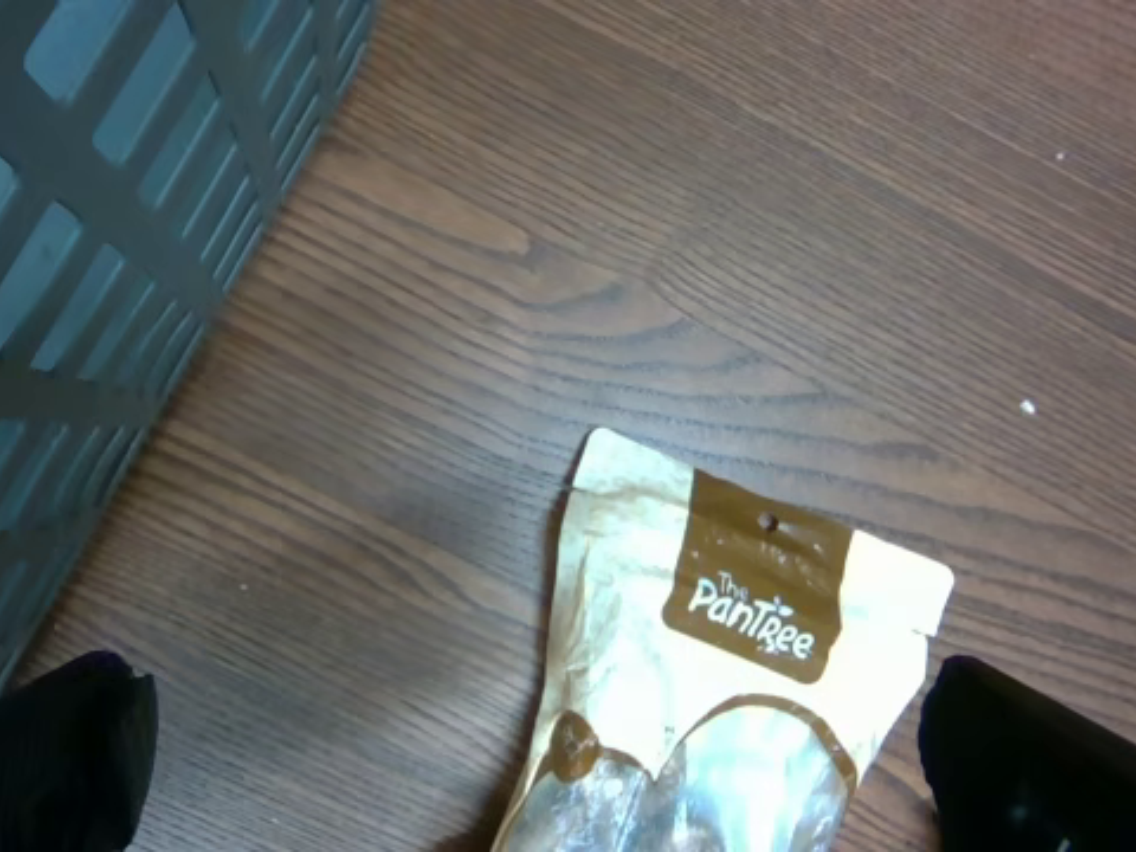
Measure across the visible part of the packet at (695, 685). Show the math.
Real size: about 13.2 cm
Opposite edges: (550, 640), (880, 743)
Size in the image = sqrt((880 - 550)^2 + (743 - 640)^2) = 346 px
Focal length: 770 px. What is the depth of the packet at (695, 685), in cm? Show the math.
Depth = focal length * real size / size in the image = 770 * 13.2 / 346 = 29.4 cm
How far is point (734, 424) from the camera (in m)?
0.304
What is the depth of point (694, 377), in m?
0.303
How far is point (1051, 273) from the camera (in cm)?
32.5
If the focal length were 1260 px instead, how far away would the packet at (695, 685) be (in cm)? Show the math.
Depth = focal length * real size / size in the image = 1260 * 13.2 / 346 = 48.1 cm
